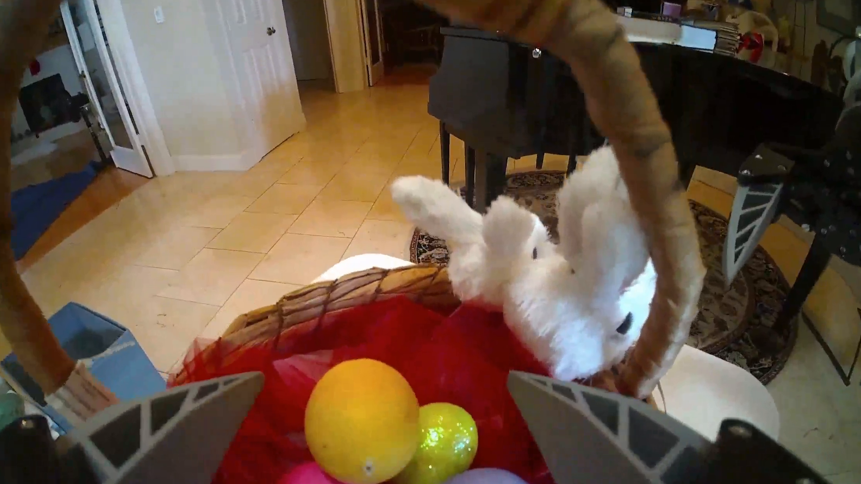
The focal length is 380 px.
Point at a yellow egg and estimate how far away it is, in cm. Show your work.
Location: (362, 414)
Endpoints: (304, 422), (419, 422)
Size in pixels = 419 - 304 = 115 px
True size ≈ 3.6 cm
Depth = focal length × true size / size in pixels = 380 × 3.6 / 115 = 11.9 cm
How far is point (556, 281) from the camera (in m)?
0.15
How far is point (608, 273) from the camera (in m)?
0.11
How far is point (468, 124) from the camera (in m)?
1.20
